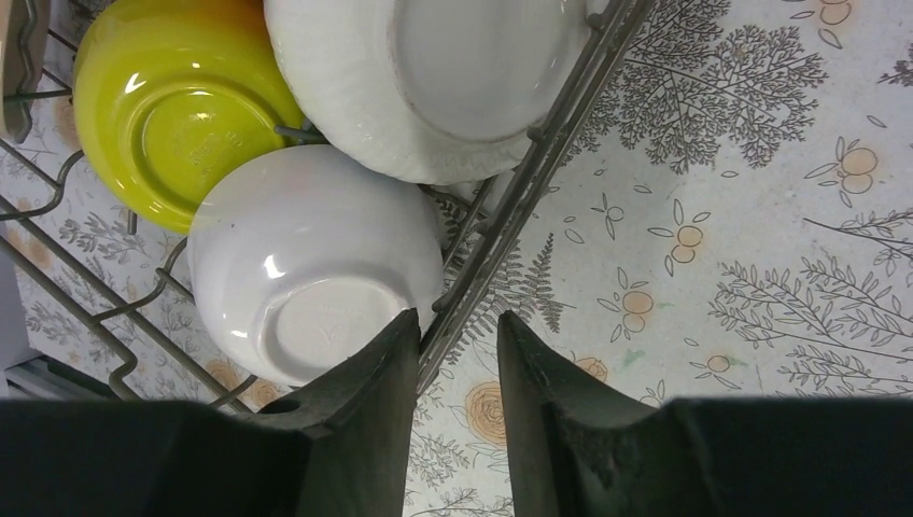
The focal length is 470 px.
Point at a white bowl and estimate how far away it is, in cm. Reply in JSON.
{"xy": [314, 250], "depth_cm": 16.3}
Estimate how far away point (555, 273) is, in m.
0.222
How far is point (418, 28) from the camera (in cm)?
12.2
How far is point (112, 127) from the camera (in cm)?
17.3
